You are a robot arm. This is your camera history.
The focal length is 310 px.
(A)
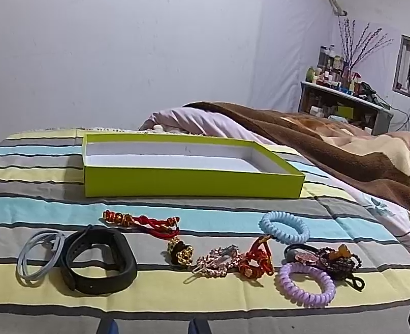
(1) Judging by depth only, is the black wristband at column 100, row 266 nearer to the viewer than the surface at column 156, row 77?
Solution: yes
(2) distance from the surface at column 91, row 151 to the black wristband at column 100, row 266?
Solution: about 10.3 inches
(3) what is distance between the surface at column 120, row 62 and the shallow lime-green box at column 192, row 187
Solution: about 50.1 inches
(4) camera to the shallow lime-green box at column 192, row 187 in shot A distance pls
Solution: about 13.8 inches
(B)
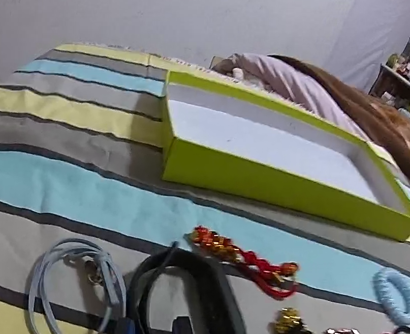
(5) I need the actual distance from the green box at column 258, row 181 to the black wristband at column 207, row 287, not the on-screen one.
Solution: about 3.7 inches
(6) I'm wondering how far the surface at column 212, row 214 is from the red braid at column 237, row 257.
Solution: about 1.6 inches
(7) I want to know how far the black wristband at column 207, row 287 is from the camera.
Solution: about 6.0 inches
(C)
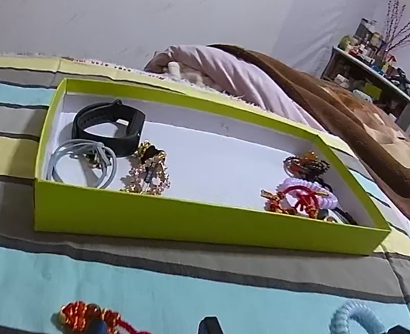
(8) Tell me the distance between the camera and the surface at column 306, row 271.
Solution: about 7.9 inches
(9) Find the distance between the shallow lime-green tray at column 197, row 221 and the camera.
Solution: about 6.6 inches
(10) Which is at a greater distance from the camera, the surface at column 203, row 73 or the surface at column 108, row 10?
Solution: the surface at column 108, row 10
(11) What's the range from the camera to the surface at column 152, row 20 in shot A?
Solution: about 57.9 inches
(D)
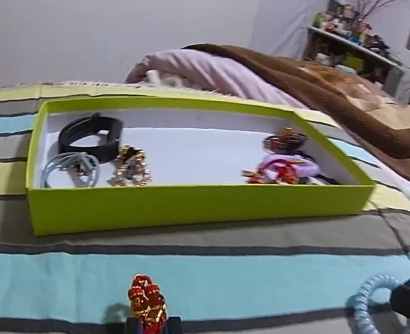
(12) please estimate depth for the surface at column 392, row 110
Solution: about 30.2 inches
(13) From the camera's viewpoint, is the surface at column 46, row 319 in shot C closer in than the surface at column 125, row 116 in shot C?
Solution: yes
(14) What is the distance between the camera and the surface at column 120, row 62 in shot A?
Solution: about 56.5 inches
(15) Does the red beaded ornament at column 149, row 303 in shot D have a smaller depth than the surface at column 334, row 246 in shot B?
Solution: yes
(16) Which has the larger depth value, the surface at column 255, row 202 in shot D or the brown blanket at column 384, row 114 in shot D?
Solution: the brown blanket at column 384, row 114 in shot D
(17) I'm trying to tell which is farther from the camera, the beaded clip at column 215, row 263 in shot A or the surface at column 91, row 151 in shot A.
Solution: the surface at column 91, row 151 in shot A
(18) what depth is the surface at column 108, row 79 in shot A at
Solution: about 55.9 inches
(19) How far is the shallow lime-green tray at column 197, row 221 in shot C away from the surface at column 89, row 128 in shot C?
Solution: about 5.3 inches
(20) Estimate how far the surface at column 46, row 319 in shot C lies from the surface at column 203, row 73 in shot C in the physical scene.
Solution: about 24.6 inches
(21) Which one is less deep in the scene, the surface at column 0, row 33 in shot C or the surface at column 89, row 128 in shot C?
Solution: the surface at column 89, row 128 in shot C
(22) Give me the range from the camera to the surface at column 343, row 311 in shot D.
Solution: about 6.6 inches
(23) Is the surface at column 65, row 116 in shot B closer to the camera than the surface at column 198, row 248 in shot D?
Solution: no
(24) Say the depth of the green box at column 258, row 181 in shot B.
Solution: about 8.7 inches
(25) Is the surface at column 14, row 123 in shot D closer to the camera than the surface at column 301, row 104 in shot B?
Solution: yes
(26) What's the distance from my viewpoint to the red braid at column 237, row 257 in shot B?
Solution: about 6.9 inches
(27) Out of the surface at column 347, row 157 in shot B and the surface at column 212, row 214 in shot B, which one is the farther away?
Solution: the surface at column 347, row 157 in shot B
